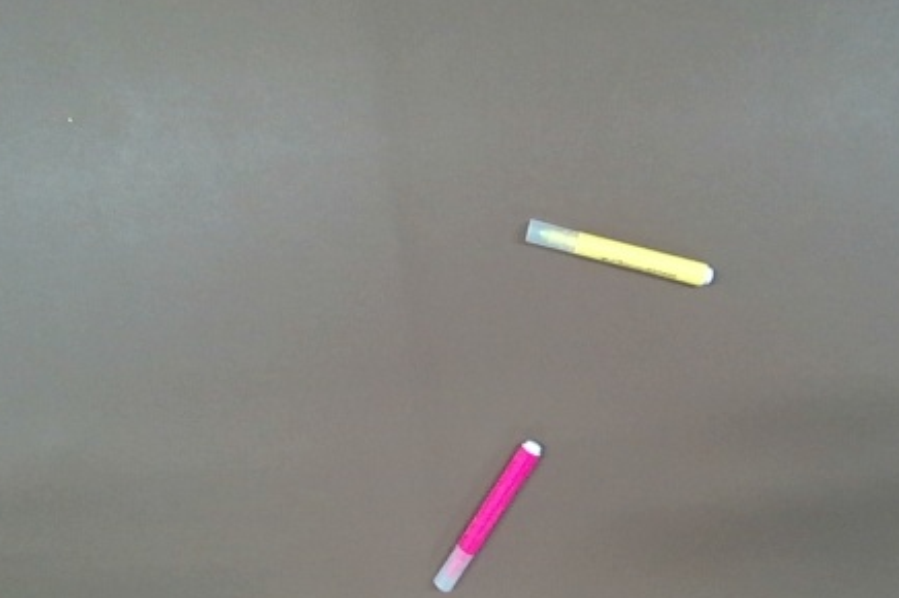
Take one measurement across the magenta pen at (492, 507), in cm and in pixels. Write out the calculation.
Physical size ≈ 14.0 cm
Edges: (438, 589), (537, 441)
Size in the image = √((537 - 438)² + (589 - 441)²) = 178 px
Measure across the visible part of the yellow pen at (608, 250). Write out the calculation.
Physical size ≈ 13.3 cm
Edges: (529, 230), (713, 277)
Size in the image = √((713 - 529)² + (277 - 230)²) = 190 px
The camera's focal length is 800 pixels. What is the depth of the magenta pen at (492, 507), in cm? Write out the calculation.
Distance = focal length × physical size / size in the image = 800 × 14.0 / 178 = 62.9 cm
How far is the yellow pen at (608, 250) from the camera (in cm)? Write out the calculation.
Distance = focal length × physical size / size in the image = 800 × 13.3 / 190 = 56.0 cm
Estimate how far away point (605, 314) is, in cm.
57.3
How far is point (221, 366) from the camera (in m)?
0.584
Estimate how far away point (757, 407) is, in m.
0.587
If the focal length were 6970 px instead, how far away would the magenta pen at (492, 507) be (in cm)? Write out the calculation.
Distance = focal length × physical size / size in the image = 6970 × 14.0 / 178 = 548.2 cm
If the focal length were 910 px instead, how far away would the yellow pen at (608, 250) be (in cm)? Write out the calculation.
Distance = focal length × physical size / size in the image = 910 × 13.3 / 190 = 63.7 cm
